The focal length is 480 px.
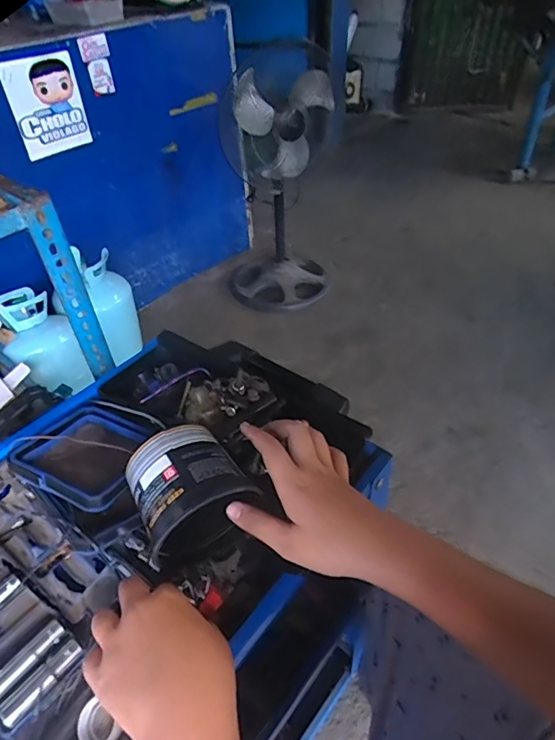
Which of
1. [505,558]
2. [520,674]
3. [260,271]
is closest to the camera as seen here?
[520,674]

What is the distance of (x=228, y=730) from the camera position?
28.2cm

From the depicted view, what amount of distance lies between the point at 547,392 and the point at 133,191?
4.799 ft

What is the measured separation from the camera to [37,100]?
1.242m

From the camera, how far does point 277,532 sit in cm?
37.8

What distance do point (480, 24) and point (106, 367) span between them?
7.830 ft

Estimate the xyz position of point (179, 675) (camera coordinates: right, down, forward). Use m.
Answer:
(-0.060, 0.188, 0.296)

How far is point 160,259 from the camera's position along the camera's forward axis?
180.8cm

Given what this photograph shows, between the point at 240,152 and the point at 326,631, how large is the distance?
1576 mm

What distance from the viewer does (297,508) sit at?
38.0 cm

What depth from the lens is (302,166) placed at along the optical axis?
5.046 feet

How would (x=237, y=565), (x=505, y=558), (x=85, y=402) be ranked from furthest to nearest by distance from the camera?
(x=505, y=558) → (x=85, y=402) → (x=237, y=565)

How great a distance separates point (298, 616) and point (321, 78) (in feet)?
4.774

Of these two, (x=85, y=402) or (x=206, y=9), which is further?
(x=206, y=9)

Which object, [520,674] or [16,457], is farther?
[16,457]

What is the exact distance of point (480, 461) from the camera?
1.319m

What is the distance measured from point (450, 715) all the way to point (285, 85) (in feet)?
4.714

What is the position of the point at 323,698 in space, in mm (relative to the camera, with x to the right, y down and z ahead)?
(82, 591, 864)

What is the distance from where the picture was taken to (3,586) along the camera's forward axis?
0.415m

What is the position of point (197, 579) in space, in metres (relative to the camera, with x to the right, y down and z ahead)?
(-0.071, 0.185, 0.425)

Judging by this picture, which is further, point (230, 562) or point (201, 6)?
point (201, 6)

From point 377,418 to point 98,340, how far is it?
1.063 metres

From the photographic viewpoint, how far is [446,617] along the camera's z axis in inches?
13.70
